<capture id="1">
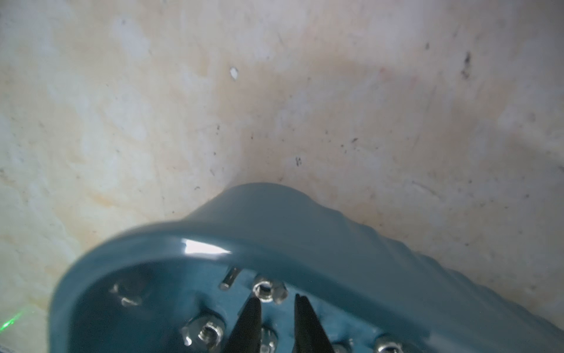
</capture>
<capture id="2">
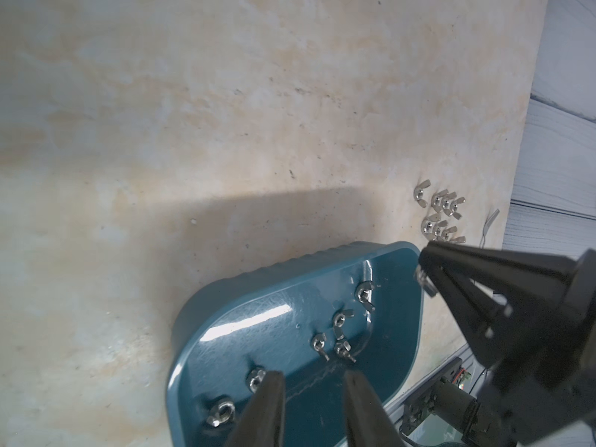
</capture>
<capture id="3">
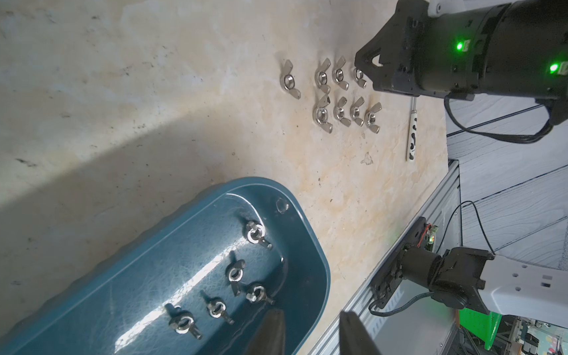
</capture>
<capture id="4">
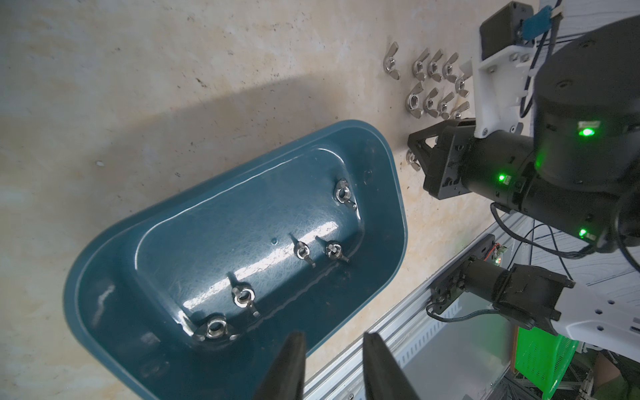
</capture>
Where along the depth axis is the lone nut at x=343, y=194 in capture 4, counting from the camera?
Approximately 25.8 cm.
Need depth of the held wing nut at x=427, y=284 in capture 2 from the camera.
Approximately 17.8 cm.
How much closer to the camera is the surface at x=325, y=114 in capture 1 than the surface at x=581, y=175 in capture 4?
4.3 cm.
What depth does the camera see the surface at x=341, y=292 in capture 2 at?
Approximately 27.7 cm.
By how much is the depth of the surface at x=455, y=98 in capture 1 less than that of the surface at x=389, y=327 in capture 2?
21.5 cm.
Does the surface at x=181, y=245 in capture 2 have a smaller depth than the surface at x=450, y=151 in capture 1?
No.
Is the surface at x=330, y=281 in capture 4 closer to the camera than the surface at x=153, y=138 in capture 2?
No.
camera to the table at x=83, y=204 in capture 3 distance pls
Approximately 16.2 cm.
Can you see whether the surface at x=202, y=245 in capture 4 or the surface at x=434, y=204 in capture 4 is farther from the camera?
The surface at x=434, y=204 in capture 4.
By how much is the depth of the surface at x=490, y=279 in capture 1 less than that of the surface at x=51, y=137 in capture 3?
5.3 cm.
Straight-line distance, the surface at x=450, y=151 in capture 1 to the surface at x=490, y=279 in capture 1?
Approximately 6.8 cm.
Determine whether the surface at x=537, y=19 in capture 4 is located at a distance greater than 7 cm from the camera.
Yes.
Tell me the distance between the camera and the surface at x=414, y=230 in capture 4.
Approximately 34.7 cm.
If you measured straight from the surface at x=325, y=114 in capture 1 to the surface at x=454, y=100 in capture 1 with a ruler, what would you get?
Approximately 4.9 cm.
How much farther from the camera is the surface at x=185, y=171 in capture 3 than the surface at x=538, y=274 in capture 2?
6.1 cm.
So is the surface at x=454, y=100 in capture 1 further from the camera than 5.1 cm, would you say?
Yes.
